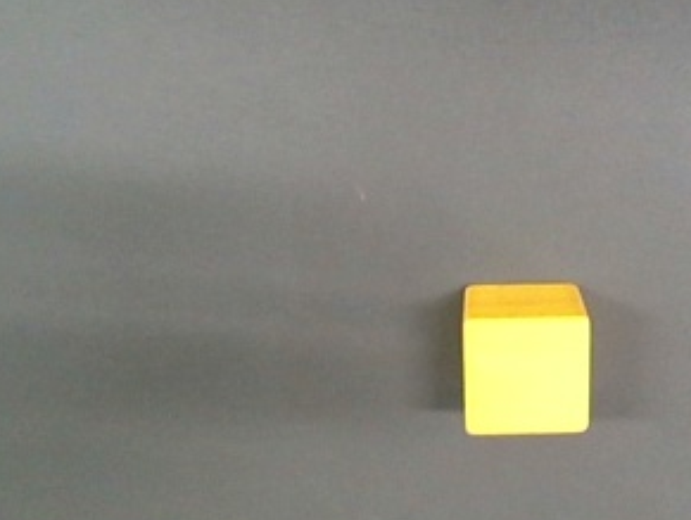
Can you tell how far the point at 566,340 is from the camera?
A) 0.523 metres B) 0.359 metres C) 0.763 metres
B
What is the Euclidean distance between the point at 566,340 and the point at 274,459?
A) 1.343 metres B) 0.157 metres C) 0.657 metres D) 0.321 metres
B
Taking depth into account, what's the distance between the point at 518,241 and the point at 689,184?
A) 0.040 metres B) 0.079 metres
B
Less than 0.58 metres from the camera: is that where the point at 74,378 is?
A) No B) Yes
B
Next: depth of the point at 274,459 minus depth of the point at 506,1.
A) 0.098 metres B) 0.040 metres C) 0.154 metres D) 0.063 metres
D
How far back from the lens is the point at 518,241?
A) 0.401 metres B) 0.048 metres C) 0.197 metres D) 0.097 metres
A
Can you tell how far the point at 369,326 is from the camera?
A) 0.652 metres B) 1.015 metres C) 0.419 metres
C
